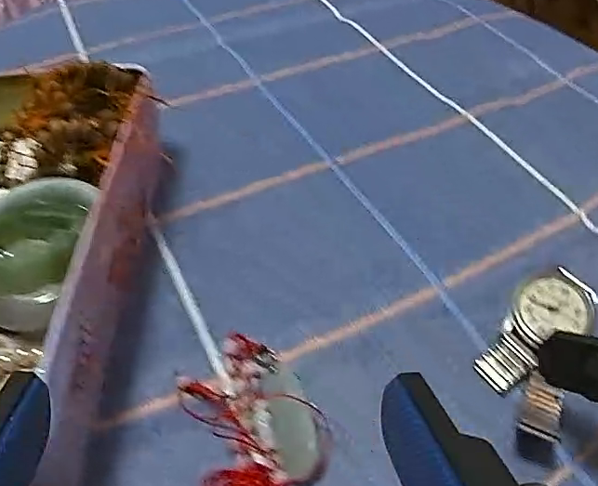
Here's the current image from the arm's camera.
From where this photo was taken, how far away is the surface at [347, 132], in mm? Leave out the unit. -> 295
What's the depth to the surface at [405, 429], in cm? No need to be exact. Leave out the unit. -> 10
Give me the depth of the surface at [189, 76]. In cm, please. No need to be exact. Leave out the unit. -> 33
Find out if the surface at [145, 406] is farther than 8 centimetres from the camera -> yes
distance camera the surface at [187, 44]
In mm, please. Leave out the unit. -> 360
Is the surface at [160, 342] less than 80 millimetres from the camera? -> no
